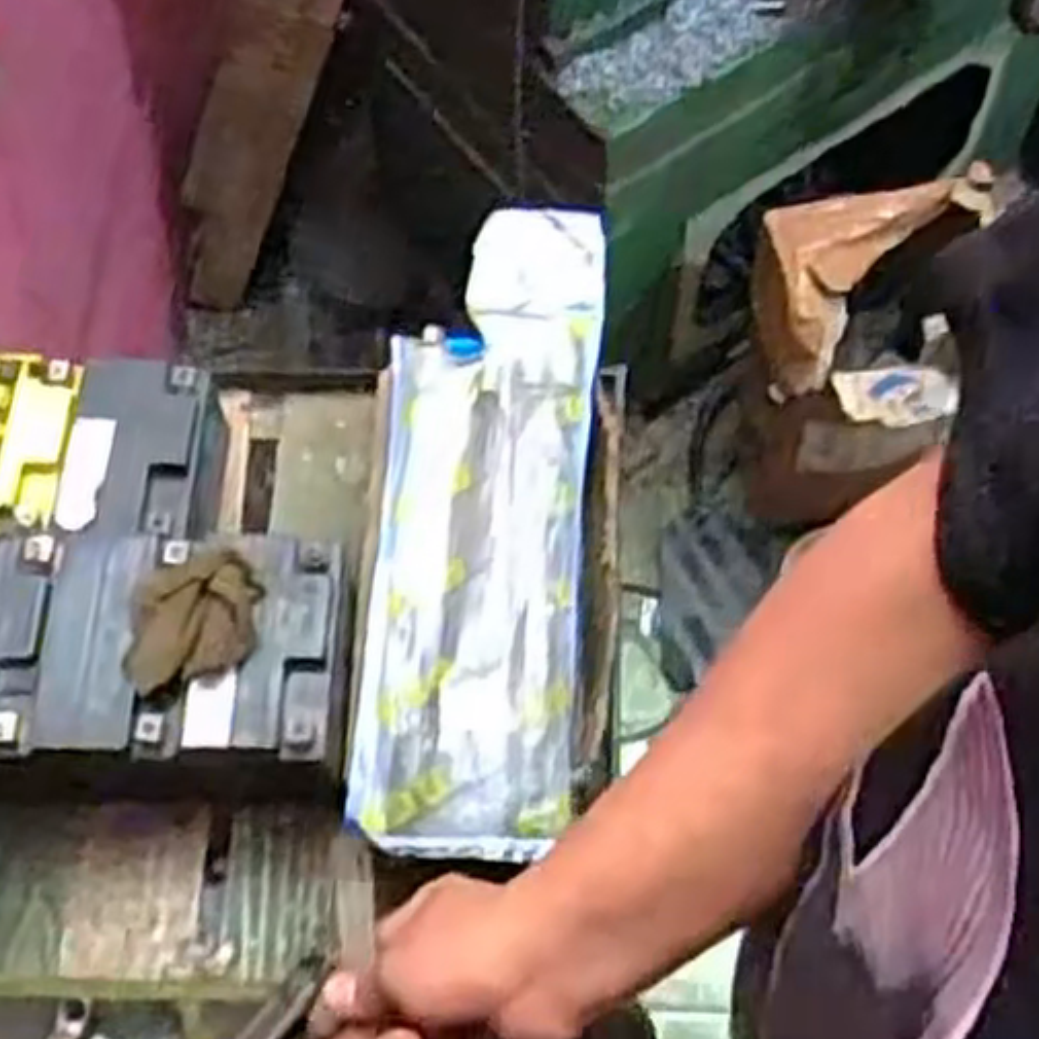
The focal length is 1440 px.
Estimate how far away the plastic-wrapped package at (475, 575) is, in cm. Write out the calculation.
Opposite edges: (495, 211), (454, 861)
Real size ~ 35.1 cm
Size in the image = sqrt((495 - 454)**2 + (861 - 211)**2) = 651 px
Depth = focal length * real size / size in the image = 1440 * 35.1 / 651 = 77.6 cm
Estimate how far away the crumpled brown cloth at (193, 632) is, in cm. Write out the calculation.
Opposite edges: (201, 547), (201, 680)
Real size ~ 6.4 cm
Size in the image = 680 - 547 = 133 px
Depth = focal length * real size / size in the image = 1440 * 6.4 / 133 = 69.3 cm
